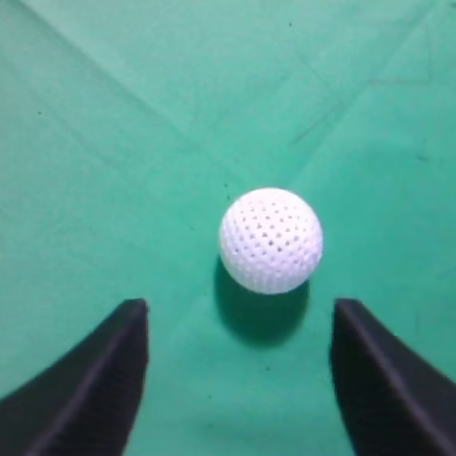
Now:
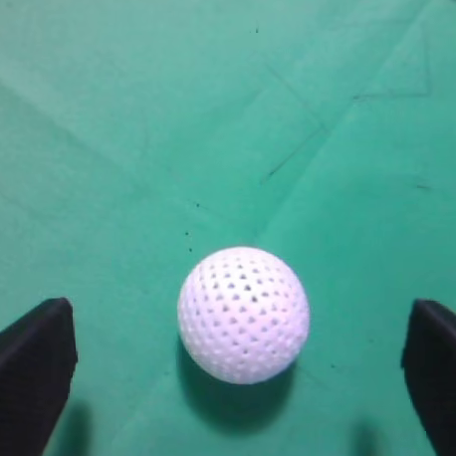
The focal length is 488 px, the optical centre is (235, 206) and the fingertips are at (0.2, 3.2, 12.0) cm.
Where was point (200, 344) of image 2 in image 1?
[235, 264]
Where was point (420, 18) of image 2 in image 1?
[425, 20]
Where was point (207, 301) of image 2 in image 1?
[240, 231]
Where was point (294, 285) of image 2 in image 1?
[311, 218]
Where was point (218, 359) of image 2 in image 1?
[249, 274]
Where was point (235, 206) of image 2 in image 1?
[266, 164]
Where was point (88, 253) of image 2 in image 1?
[147, 193]
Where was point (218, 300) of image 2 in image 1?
[248, 230]
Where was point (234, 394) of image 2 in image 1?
[258, 314]
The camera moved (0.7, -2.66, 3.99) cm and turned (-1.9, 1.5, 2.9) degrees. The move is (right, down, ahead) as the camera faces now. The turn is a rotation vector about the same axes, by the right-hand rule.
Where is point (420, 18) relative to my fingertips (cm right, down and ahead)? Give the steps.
Same point in image 1: (425, 20)
Lens distortion: small
Without the rotation = (425, 20) rotated by (1.9, -1.5, -2.9) degrees = (403, -6)
Disparity in y = -6 − 18 = -24 px
Pixels from centre = -6 − 206 = -212 px
Depth = (focal length × move down − pixels from centre × move ahead) ÷ disparity = (488 × (-2.66) − (-212) × 3.99) ÷ (-24) = (-1298.08 − (-845.88)) ÷ (-24) = -452.2 ÷ (-24) = 18.8 cm
Right of the camera = (x − centre x) × depth ÷ focal length = (420 − 235) × 18.8 ÷ 488 = 7.1 cm
Down from the camera = (y − centre y) × depth ÷ focal length = (18 − 206) × 18.8 ÷ 488 = -7.2 cm
From the fingertips = (right, down, depth) − fingertips = (7.1, -7.2, 18.8) − (0.2, 3.2, 12.0) = (6.9, -10.4, 6.8) cm
Between the fingers? no
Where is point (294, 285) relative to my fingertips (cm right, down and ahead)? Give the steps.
Same point in image 1: (311, 218)
Lens distortion: small
Without the rotation = (311, 218) rotated by (1.9, -1.5, -2.9) degrees = (298, 198)
Disparity in y = 198 − 285 = -87 px
Pixels from centre = 198 − 206 = -8 px
Depth = (focal length × move down − pixels from centre × move ahead) ÷ disparity = (488 × (-2.66) − (-8) × 3.99) ÷ (-87) = (-1298.08 − (-31.92)) ÷ (-87) = -1266.16 ÷ (-87) = 14.6 cm
Right of the camera = (x − centre x) × depth ÷ focal length = (294 − 235) × 14.6 ÷ 488 = 1.8 cm
Down from the camera = (y − centre y) × depth ÷ focal length = (285 − 206) × 14.6 ÷ 488 = 2.4 cm
From the fingertips = (right, down, depth) − fingertips = (1.8, 2.4, 14.6) − (0.2, 3.2, 12.0) = (1.6, -0.8, 2.6) cm
Between the fingers? no
